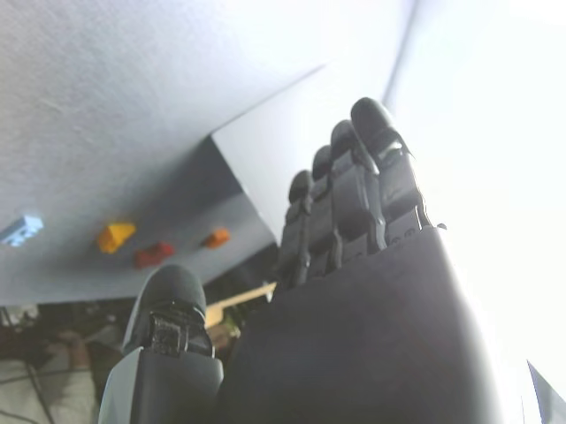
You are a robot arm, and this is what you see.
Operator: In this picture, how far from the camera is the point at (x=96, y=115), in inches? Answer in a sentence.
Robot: I'd say 8.3 inches.
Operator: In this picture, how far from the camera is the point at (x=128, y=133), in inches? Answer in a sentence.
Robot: I'd say 9.6 inches.
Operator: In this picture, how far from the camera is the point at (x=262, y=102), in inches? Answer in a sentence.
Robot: I'd say 11.8 inches.
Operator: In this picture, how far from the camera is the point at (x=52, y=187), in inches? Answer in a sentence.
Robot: I'd say 9.7 inches.
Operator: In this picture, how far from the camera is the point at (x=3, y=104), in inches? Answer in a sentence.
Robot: I'd say 6.7 inches.
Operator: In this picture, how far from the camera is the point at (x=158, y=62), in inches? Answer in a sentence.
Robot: I'd say 8.0 inches.
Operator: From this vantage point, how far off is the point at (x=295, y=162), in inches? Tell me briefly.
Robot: Depth: 11.2 inches.
